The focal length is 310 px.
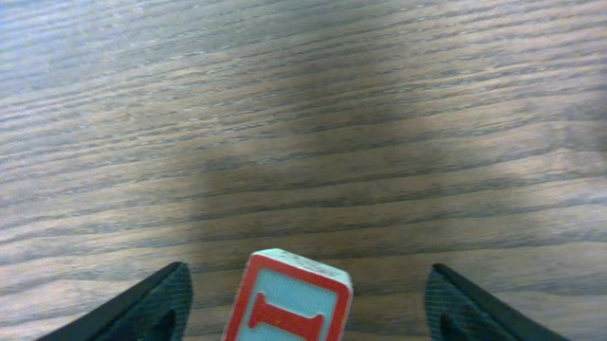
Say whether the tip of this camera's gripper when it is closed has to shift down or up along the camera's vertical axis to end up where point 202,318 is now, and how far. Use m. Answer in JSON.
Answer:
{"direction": "down", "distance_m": 0.022}

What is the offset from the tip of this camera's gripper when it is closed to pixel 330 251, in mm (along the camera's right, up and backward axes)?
(10, 4, -20)

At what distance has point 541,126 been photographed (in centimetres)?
11.7

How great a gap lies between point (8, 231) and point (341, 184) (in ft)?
0.473

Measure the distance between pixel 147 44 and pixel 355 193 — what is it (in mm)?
119

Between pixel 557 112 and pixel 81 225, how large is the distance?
197 mm

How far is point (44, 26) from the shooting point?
15.4cm

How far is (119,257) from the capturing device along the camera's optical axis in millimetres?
123

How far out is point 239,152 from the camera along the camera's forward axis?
12.8 centimetres

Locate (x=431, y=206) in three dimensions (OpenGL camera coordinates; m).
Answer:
(0.047, -0.013, -0.115)

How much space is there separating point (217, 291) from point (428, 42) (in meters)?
0.132

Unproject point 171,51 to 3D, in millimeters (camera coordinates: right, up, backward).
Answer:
(-63, 56, -143)

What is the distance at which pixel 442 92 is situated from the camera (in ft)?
0.406

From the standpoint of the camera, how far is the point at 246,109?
132 millimetres

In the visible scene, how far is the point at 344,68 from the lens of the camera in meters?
0.131

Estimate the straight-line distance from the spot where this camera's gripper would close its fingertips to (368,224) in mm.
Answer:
34

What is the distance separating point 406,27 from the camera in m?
0.132

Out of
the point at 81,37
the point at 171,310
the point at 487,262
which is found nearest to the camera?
the point at 171,310

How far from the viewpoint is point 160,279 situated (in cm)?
8.0

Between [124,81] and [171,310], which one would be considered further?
[124,81]

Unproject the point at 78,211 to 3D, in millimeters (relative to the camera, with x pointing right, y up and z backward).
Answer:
(-97, -17, -130)

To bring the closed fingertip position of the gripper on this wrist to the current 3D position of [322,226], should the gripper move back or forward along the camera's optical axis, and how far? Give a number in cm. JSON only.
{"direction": "forward", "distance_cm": 2.2}

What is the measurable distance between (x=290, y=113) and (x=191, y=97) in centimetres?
4.6

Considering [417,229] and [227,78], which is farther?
[227,78]

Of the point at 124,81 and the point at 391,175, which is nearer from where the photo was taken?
the point at 391,175

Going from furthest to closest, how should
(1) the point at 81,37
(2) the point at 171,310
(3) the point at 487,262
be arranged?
(1) the point at 81,37 → (3) the point at 487,262 → (2) the point at 171,310

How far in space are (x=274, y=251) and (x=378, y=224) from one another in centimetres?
4.0
